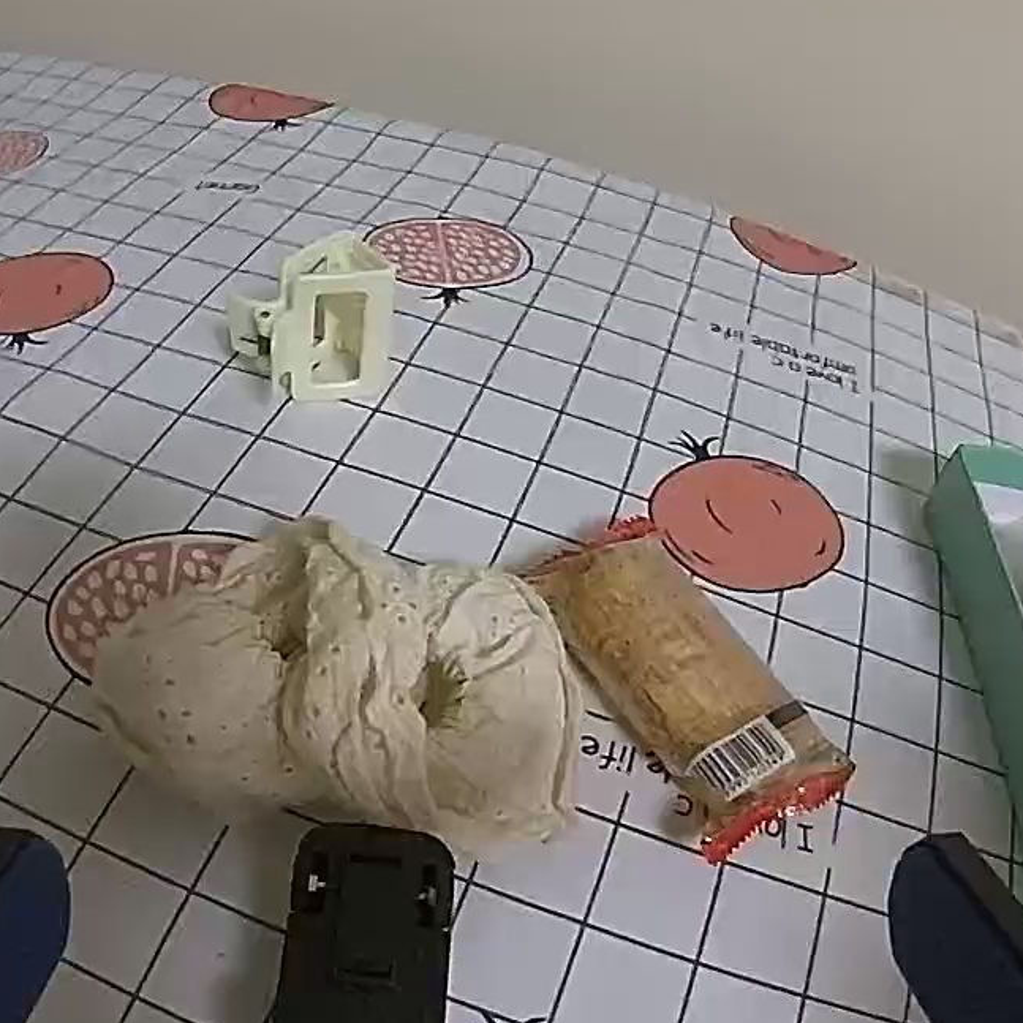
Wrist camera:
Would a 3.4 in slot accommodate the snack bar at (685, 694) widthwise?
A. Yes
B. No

A

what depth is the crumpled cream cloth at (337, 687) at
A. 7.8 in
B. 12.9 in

A

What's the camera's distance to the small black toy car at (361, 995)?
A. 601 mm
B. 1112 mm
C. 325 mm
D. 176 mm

D

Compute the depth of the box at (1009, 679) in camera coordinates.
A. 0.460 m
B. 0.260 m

B

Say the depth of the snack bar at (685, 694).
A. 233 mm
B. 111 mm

A

